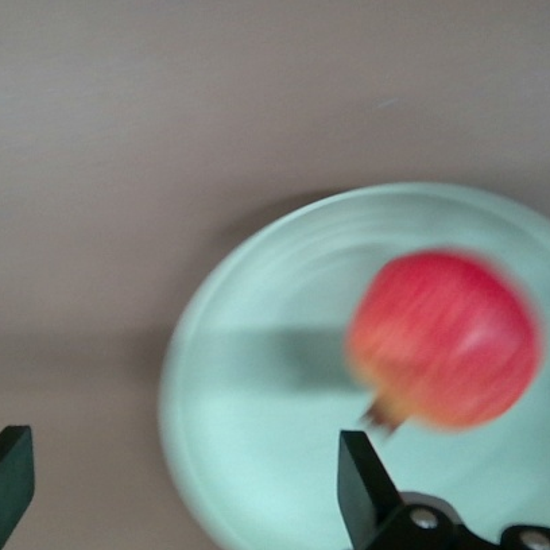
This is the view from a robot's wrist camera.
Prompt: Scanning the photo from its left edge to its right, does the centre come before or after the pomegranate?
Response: Before.

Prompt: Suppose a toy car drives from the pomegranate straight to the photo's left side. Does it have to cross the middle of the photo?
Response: Yes.

